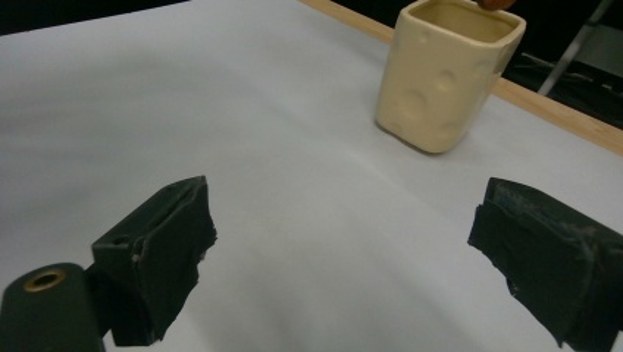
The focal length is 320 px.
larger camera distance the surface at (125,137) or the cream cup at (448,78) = surface at (125,137)
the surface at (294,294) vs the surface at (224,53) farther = surface at (224,53)
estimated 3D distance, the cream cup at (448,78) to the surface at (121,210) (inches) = 10.5
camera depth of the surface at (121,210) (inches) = 9.3
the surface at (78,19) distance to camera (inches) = 18.5
